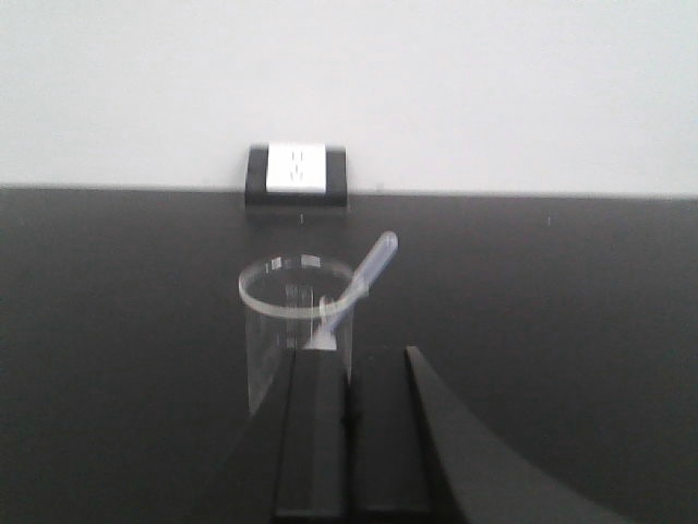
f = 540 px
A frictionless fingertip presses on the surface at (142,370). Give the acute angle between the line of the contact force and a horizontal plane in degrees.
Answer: 90
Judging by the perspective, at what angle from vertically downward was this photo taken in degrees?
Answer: 65
